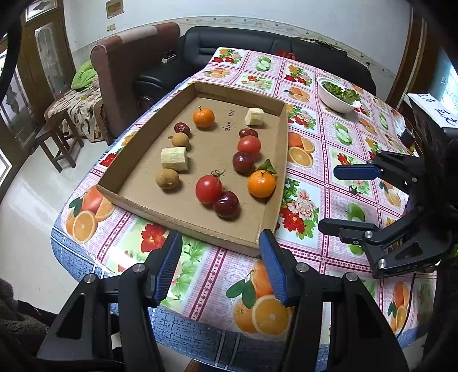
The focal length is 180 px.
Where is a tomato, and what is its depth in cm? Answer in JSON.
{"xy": [250, 144], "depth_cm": 23.9}
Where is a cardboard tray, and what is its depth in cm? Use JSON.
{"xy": [128, 184], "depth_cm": 22.3}
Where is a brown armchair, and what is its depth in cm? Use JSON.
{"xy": [118, 59], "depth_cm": 83.8}
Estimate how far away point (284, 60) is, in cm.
47.1
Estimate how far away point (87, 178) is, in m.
0.224
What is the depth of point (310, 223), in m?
0.208
